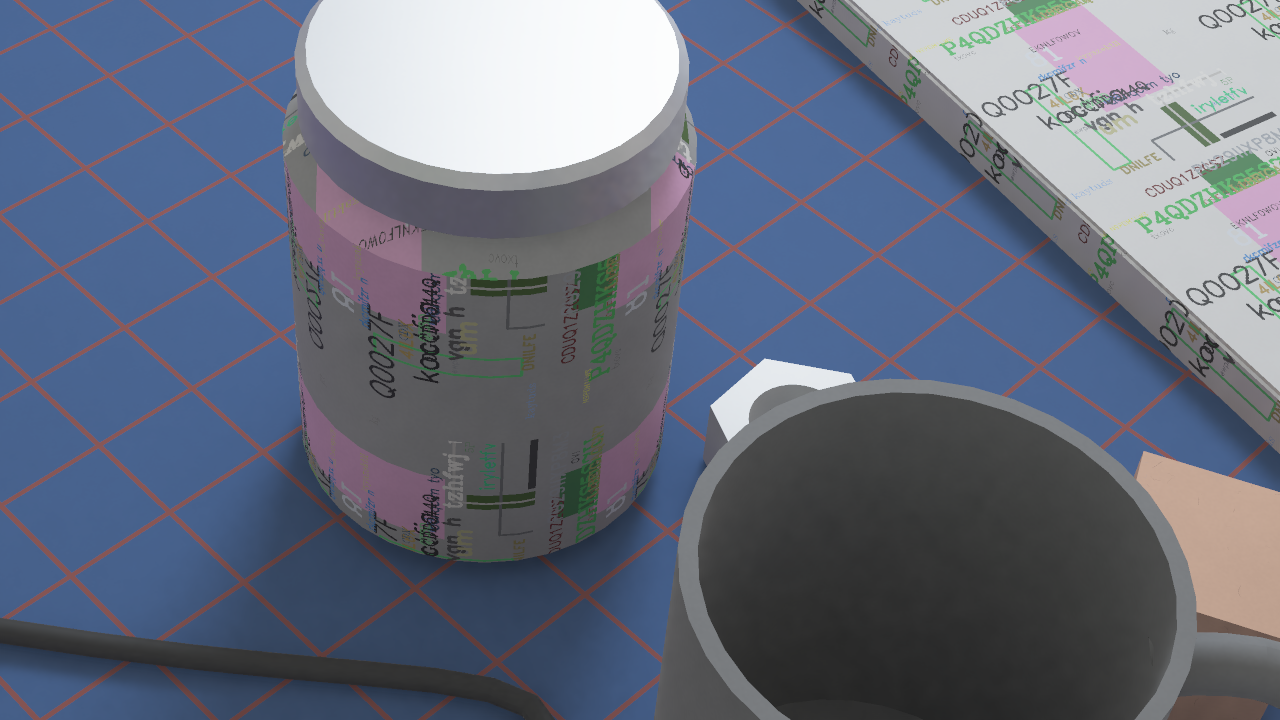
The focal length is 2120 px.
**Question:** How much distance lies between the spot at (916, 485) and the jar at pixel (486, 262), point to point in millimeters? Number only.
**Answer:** 83

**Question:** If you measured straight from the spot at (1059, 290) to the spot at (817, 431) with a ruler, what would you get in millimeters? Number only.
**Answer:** 167

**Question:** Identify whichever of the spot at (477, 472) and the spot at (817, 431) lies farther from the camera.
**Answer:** spot at (477, 472)

